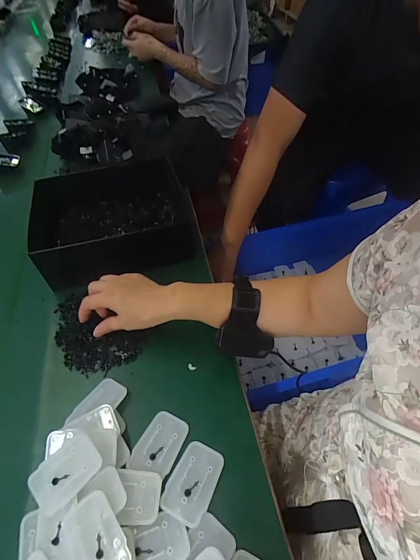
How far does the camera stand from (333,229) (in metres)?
0.832

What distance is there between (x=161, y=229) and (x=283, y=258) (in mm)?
506

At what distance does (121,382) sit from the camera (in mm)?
395

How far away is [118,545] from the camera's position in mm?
277

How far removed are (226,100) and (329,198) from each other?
0.481 metres

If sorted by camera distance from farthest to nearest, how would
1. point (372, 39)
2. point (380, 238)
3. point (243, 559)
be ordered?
point (372, 39) > point (243, 559) > point (380, 238)

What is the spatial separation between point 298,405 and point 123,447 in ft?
0.936

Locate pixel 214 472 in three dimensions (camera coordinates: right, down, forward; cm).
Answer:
(0.5, 20.2, 32.9)

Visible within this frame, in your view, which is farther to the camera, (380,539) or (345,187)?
(345,187)

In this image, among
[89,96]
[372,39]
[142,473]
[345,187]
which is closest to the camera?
[142,473]

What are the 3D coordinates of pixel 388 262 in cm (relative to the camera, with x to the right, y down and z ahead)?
(13.4, -1.3, 23.6)

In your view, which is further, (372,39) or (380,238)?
(372,39)

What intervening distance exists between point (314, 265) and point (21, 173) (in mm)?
764

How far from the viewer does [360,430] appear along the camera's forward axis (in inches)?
8.77

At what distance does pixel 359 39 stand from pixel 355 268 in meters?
0.487

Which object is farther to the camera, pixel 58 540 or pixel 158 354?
pixel 158 354

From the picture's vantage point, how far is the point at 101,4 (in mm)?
1404

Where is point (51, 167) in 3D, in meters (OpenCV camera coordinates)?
(-0.356, -0.253, 0.706)

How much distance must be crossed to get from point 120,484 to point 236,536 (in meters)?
0.122

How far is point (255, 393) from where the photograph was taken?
55.6 centimetres

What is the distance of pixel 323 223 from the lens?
81.8cm

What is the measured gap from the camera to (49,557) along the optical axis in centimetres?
28.0

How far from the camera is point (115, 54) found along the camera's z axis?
104.2 centimetres
